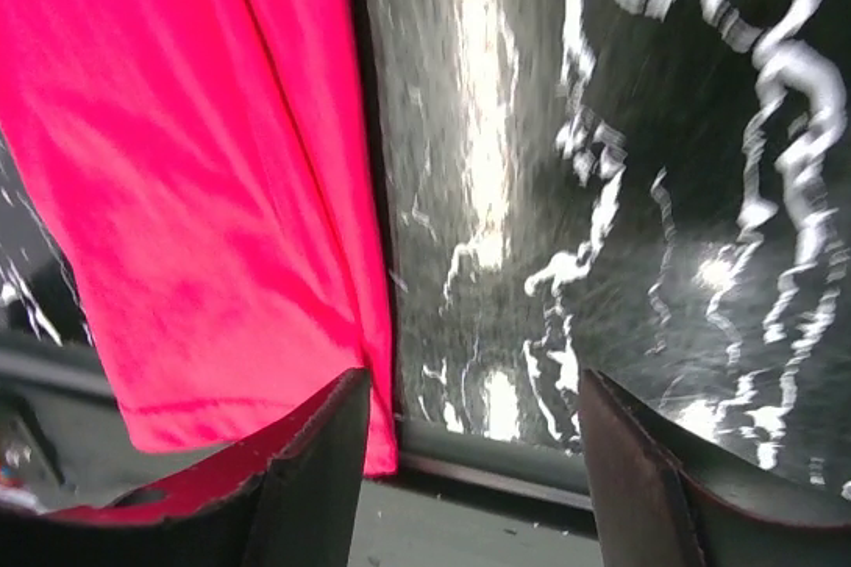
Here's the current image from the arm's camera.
Taken left-right from the claw, the red cloth at 166,71 is located 10.2 cm to the left.
Only counting the approach direction, the red cloth at 166,71 is forward of the fingertip plane by 10.7 cm.
